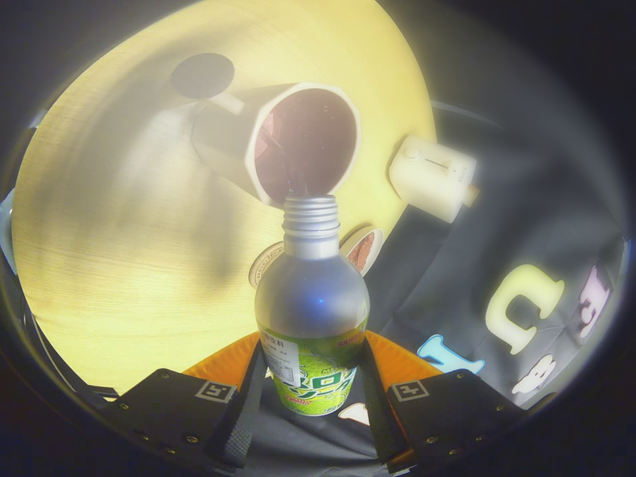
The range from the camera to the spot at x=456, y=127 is 0.682 m.
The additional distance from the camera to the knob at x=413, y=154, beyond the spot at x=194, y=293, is 0.112 m.
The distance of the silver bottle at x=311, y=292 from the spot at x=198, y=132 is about 0.174 m.
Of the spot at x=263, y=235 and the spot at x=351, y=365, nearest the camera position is the spot at x=351, y=365.
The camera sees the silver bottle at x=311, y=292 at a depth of 0.092 m.
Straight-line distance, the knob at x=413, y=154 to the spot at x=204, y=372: 0.470 m.
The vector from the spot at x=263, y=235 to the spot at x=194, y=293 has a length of 0.139 m.
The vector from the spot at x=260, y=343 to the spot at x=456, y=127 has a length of 1.065 m.
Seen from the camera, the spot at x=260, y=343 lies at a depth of 0.121 m.
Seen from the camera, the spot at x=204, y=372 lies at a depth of 0.078 m.
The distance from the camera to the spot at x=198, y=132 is 0.145 m.
